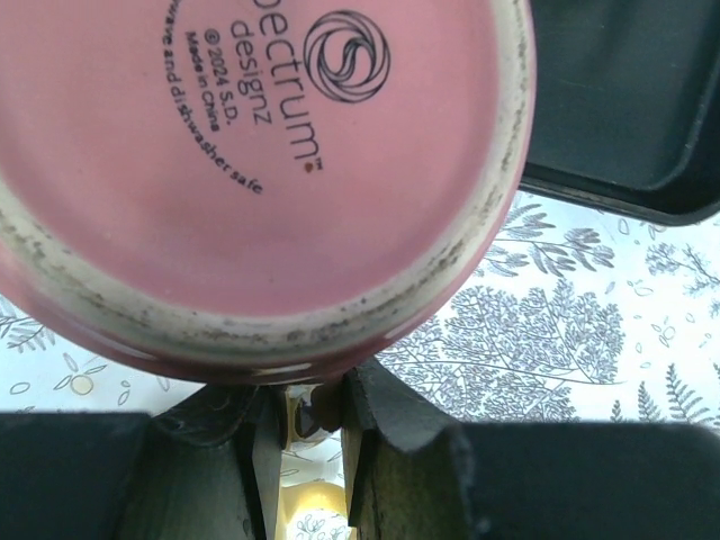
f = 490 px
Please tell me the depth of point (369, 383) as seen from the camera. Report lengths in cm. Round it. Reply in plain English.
10 cm, roughly.
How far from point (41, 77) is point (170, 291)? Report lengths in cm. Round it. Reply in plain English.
It comes to 4 cm.
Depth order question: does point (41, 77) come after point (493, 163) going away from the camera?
No.
